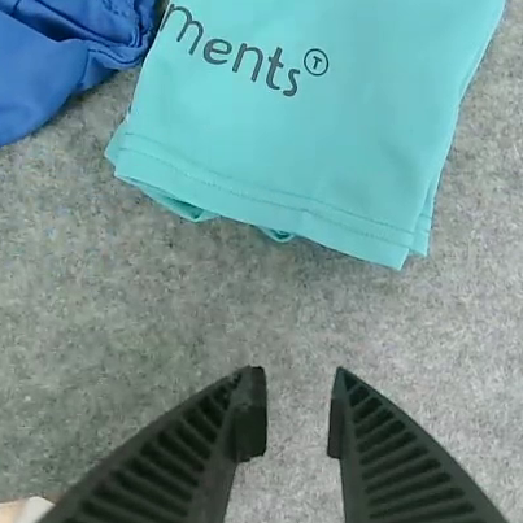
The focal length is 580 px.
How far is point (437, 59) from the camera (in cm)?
26.2
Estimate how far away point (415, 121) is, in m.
0.26
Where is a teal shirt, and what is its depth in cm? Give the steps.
Location: (296, 105)
Edges: (149, 52), (455, 124)
Apparent size = sqrt((455 - 149)^2 + (124 - 52)^2) = 314 px
Physical size ≈ 13.4 cm
Depth = focal length * physical size / apparent size = 580 * 13.4 / 314 = 24.8 cm
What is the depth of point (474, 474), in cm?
30.7
